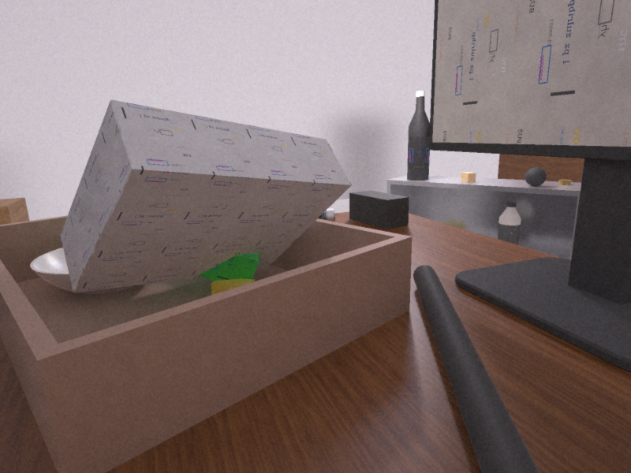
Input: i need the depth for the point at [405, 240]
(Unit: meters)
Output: 0.379m.
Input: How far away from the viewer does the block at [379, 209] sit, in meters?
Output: 0.740m.
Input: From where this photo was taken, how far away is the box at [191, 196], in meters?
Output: 0.311m.
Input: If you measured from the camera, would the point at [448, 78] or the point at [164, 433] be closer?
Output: The point at [164, 433].
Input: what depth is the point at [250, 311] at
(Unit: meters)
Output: 0.268m.
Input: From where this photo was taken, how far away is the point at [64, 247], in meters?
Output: 0.375m.
